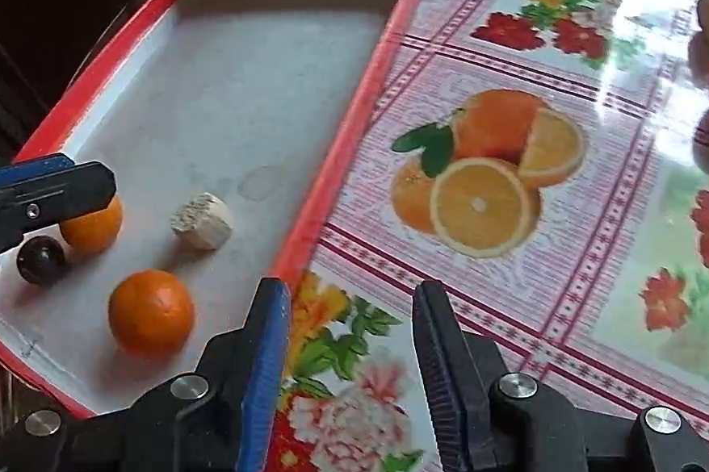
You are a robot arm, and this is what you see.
If the beige chunk and the dark round fruit located at <42, 258> traded places, would the dark round fruit located at <42, 258> end up to the right or left of the beige chunk? Answer: Right.
Reading the picture like a line of English text, which of the dark round fruit located at <42, 258> or the beige chunk would you reach first? Answer: The dark round fruit.
